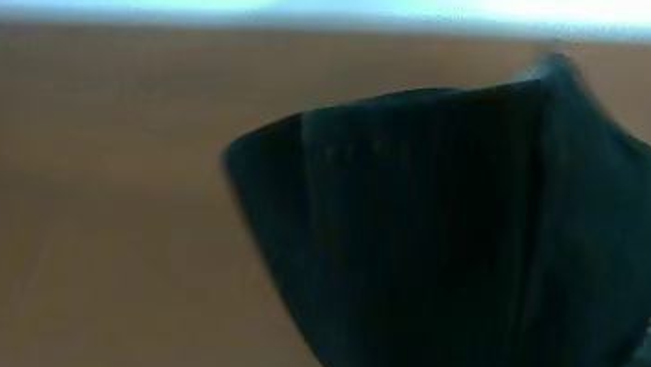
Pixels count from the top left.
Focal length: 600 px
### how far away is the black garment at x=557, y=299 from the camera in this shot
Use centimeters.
Around 25 cm.

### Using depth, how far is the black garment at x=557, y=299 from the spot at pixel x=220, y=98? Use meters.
I'd say 0.29 m.

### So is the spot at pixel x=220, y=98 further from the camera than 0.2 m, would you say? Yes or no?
yes

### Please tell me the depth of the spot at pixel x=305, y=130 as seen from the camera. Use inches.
Approximately 11 in.

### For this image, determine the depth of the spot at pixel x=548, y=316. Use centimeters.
Its depth is about 24 cm.

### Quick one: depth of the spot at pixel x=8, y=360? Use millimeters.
391 mm.

